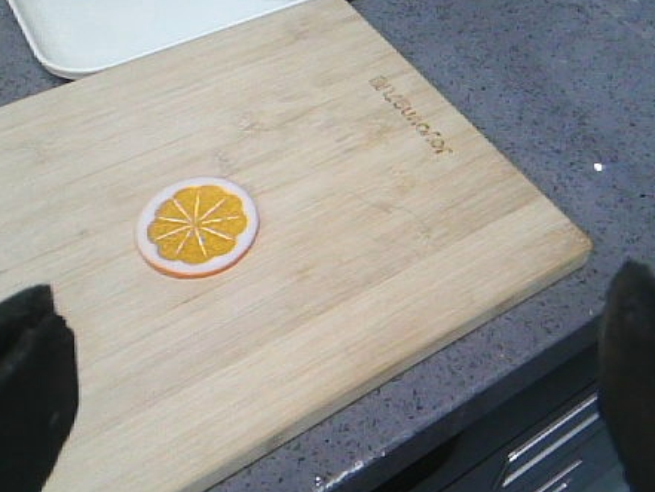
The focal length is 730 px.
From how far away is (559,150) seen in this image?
396mm

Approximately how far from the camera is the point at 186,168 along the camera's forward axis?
0.376 metres

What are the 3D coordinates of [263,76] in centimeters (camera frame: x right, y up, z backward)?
(-3.7, 9.8, -41.7)

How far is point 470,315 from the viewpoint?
0.325 metres

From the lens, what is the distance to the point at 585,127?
1.333 ft

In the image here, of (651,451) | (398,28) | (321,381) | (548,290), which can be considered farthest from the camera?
(398,28)

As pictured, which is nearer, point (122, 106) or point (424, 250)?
point (424, 250)

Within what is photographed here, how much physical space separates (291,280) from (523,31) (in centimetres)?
24.3

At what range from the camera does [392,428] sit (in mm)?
306

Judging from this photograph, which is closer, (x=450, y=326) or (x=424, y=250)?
(x=450, y=326)

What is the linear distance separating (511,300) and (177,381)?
0.151 m

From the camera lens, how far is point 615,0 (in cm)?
47.6

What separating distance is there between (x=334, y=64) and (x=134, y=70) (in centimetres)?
11.6

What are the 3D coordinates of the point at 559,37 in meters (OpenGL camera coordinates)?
(0.149, 0.133, -0.454)

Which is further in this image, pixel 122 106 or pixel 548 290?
pixel 122 106

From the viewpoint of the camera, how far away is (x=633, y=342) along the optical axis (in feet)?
0.303

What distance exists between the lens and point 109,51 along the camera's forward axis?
0.451 metres

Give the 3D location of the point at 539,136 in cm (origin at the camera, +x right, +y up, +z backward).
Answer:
(12.0, 6.2, -40.3)

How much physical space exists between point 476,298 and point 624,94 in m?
0.181

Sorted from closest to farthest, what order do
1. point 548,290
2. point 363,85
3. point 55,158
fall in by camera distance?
point 548,290 → point 55,158 → point 363,85

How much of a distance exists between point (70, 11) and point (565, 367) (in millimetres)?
375

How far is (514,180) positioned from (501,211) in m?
0.021

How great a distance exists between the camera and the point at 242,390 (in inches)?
12.06
